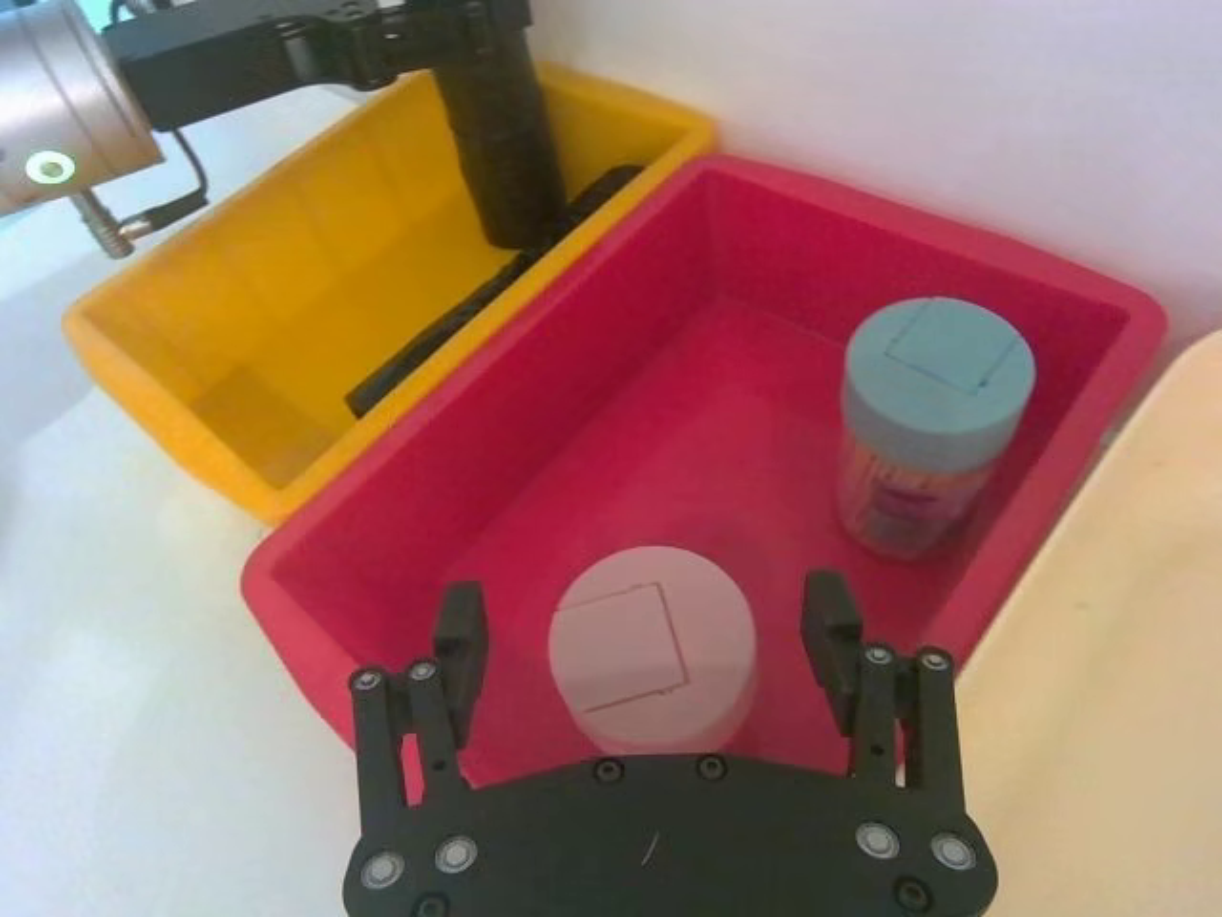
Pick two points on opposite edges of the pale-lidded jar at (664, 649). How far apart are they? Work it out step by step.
Actual span ≈ 4.9 cm
Opposite edges: (548, 649), (755, 649)
Apparent span = 755 - 548 = 207 px
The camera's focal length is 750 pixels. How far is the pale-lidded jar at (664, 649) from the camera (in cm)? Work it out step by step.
Distance from the camera = focal length · actual span / apparent span = 750 · 4.9 / 207 = 17.8 cm
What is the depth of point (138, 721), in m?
0.292
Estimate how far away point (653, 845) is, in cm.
10.3
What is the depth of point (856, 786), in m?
0.110
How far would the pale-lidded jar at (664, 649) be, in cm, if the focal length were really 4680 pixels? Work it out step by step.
Distance from the camera = focal length · actual span / apparent span = 4680 · 4.9 / 207 = 110.8 cm
